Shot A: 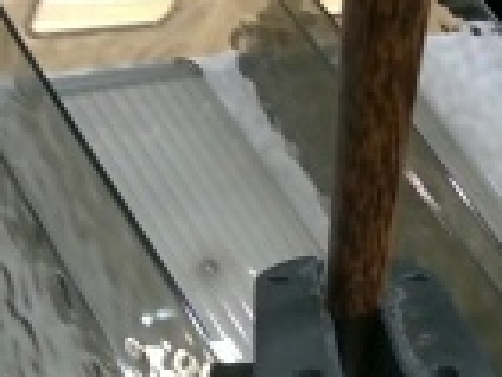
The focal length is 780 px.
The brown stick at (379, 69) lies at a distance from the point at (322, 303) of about 3 centimeters.
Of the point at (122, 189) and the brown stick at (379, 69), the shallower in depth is the brown stick at (379, 69).
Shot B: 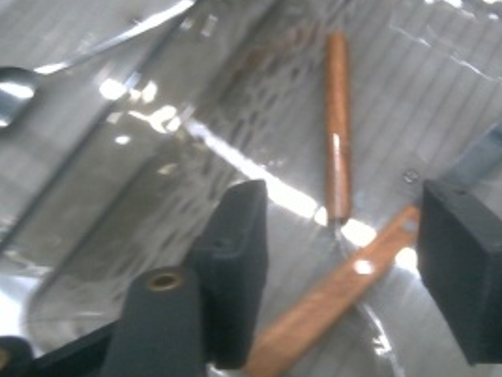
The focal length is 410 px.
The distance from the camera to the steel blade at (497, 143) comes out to 19 centimeters.
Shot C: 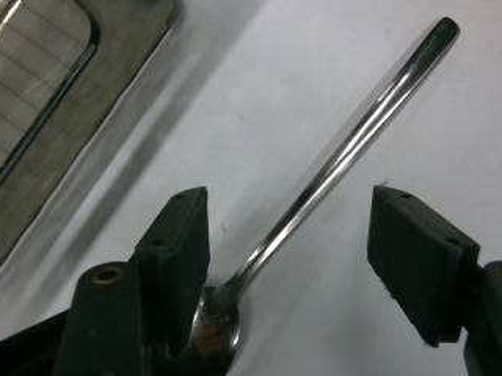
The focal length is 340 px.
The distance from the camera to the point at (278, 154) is 13 centimeters.
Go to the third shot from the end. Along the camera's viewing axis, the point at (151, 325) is 28 centimeters out.
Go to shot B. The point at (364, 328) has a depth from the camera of 18 centimeters.
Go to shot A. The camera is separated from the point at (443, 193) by 38 centimeters.
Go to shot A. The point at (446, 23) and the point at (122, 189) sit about 28 centimeters from each other.
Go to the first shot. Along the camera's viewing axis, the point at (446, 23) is 54 centimeters out.
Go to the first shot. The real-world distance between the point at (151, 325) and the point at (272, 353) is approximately 20 centimeters.
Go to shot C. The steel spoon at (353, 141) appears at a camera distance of 13 centimeters.
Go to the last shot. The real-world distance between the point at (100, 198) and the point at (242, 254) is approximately 6 centimeters.
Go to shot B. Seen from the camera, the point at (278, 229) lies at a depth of 20 centimeters.
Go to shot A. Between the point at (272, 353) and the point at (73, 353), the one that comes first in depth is the point at (272, 353).
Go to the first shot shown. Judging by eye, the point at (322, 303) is 10 centimeters from the camera.
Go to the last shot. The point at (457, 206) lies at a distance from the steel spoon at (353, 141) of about 5 centimeters.
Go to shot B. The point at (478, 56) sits 21 centimeters from the camera.
